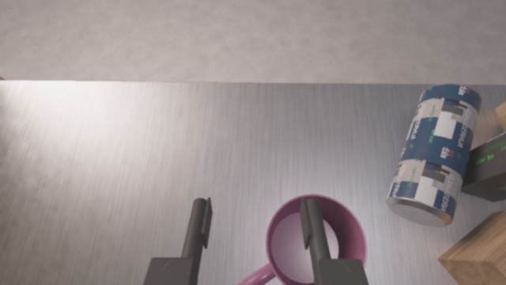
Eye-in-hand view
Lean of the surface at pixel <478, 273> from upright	0°
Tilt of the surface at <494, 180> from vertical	0°
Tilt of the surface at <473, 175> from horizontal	90°
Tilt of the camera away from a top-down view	22°
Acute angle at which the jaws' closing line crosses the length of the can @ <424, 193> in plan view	64°
